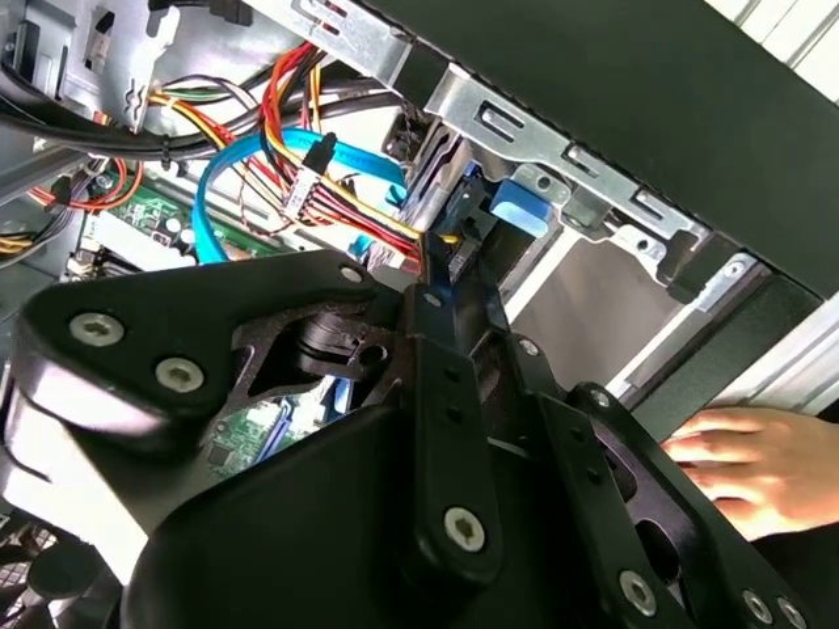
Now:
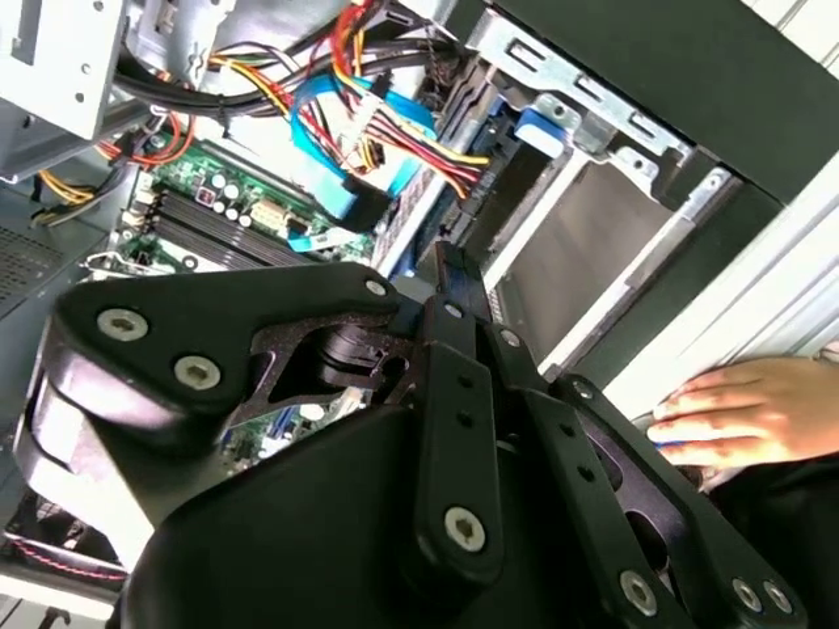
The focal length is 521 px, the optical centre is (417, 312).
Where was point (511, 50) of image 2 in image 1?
[481, 115]
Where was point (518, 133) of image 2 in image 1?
[493, 209]
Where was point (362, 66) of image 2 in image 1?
[320, 108]
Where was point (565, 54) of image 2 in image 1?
[549, 123]
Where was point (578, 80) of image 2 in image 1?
[567, 152]
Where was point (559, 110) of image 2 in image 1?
[543, 182]
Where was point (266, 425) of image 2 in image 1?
hidden
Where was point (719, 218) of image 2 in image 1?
[741, 312]
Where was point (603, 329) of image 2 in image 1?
hidden
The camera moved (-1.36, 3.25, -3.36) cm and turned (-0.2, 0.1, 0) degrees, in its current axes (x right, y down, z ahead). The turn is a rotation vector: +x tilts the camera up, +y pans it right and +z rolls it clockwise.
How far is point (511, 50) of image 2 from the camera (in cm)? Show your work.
In image 1: (481, 115)
Lens distortion: small
Without the rotation = (481, 115) rotated by (0.2, -0.1, 0) degrees = (480, 113)
Disparity in y = 113 - 50 = 63 px
Pixels from centre = 113 - 312 = -199 px
Depth = (focal length * move down - pixels from centre * move ahead) / disparity = (521 * 3.25 - (-199) * (-3.36)) / 63 = (1693.25 - 668.64) / 63 = 1024.61 / 63 = 16.3 cm
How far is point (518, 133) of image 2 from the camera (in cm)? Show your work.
In image 1: (493, 209)
Lens distortion: small
Without the rotation = (493, 209) rotated by (0.2, -0.1, 0) degrees = (492, 207)
Disparity in y = 207 - 133 = 74 px
Pixels from centre = 207 - 312 = -105 px
Depth = (focal length * move down - pixels from centre * move ahead) / disparity = (521 * 3.25 - (-105) * (-3.36)) / 74 = (1693.25 - 352.8) / 74 = 1340.45 / 74 = 18.1 cm
